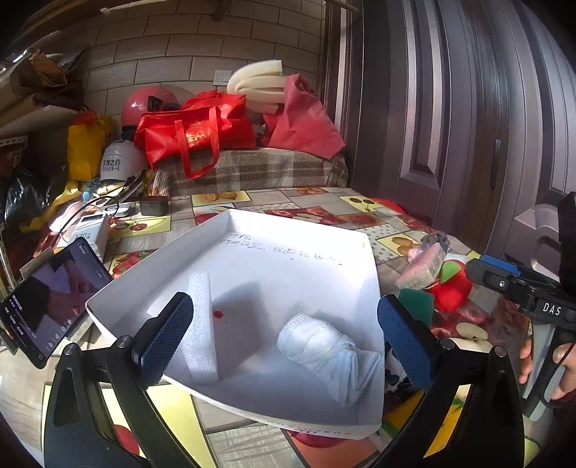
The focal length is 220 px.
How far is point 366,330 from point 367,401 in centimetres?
8.4

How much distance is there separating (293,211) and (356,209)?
0.600 feet

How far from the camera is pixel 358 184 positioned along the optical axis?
3.042 ft

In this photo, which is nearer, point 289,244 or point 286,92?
point 289,244

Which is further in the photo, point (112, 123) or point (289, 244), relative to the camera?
point (112, 123)

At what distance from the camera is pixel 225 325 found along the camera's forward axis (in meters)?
0.197

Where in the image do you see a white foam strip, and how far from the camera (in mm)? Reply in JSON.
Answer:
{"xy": [199, 324], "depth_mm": 143}

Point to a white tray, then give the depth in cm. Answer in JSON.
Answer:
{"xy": [306, 230], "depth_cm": 36.9}

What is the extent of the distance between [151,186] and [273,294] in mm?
632

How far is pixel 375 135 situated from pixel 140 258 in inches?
38.05

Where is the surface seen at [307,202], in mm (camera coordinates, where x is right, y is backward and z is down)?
(55, -612, -88)

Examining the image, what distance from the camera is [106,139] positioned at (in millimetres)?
578

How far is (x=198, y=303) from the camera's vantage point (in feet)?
0.519

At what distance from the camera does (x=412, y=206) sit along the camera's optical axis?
2.713 ft

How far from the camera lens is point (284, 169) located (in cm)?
77.9

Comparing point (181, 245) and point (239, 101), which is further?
point (239, 101)

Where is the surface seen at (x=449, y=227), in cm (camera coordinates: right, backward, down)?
(59.6, -66.3, -2.5)

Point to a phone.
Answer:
(45, 302)

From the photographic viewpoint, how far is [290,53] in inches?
35.24

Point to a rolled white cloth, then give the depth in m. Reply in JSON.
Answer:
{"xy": [324, 351], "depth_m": 0.152}

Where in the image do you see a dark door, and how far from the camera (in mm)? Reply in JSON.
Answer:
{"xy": [450, 107], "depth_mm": 561}

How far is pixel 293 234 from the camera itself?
1.227 feet
